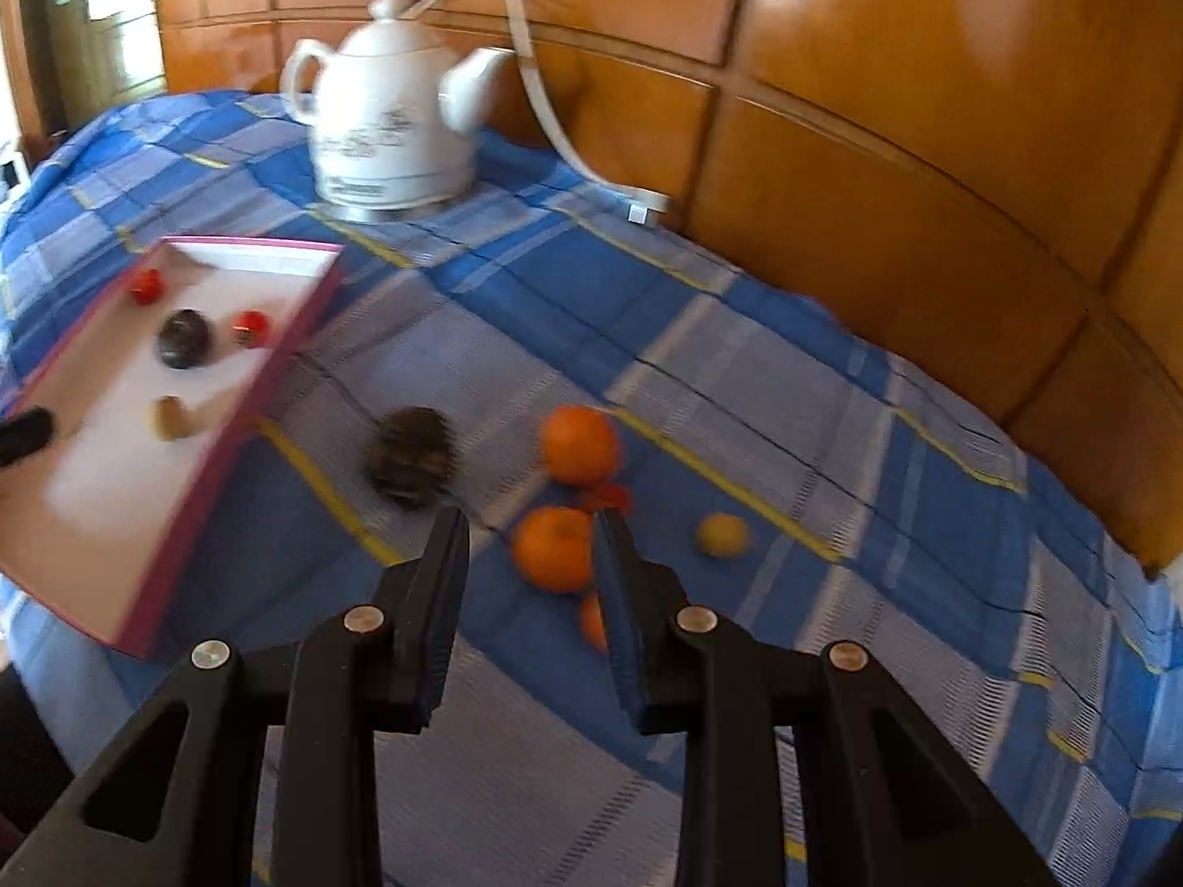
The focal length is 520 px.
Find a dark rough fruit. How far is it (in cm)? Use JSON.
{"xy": [412, 451], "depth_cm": 24.0}
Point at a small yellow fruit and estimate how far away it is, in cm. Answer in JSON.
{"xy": [723, 534], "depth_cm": 23.8}
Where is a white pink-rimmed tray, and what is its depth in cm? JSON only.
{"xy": [95, 523], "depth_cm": 20.5}
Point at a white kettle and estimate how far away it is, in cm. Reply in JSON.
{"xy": [393, 111], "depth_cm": 35.7}
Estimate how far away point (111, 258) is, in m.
0.37
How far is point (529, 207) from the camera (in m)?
0.46
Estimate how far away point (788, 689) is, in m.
0.06
